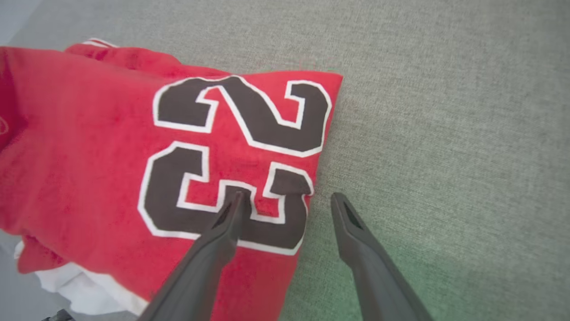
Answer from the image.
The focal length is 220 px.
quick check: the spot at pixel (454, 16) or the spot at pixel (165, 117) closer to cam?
spot at pixel (165, 117)
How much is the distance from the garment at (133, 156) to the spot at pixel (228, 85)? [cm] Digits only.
5.5
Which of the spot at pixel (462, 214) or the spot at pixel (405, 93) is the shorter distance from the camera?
spot at pixel (462, 214)
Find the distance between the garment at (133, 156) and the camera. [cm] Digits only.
10.1
